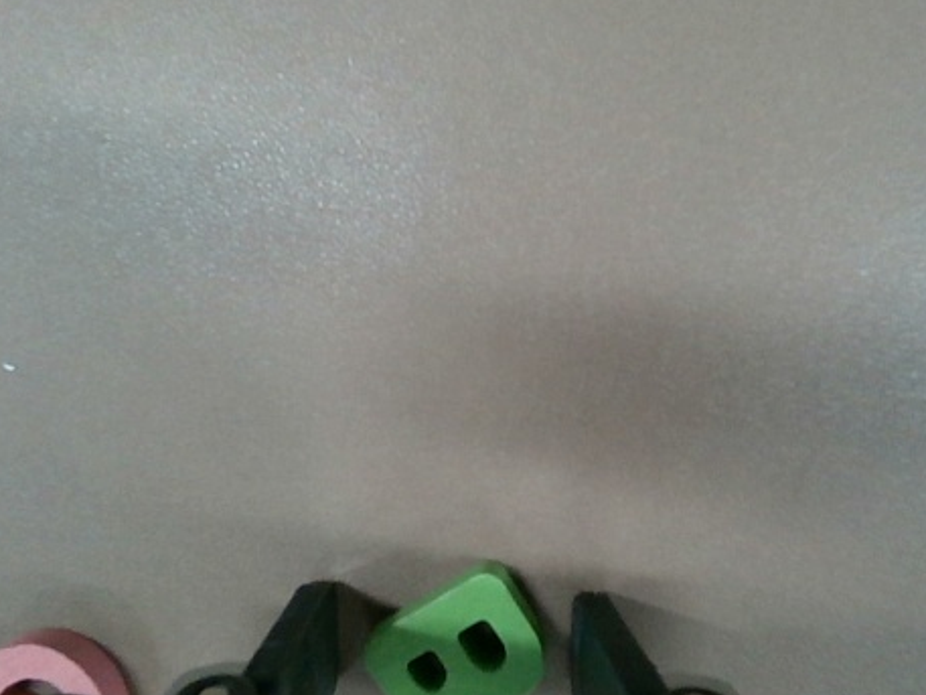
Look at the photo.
Query: How far is the pink letter at <31, 681> from my fingertips, in inches?
Result: 3.5 in
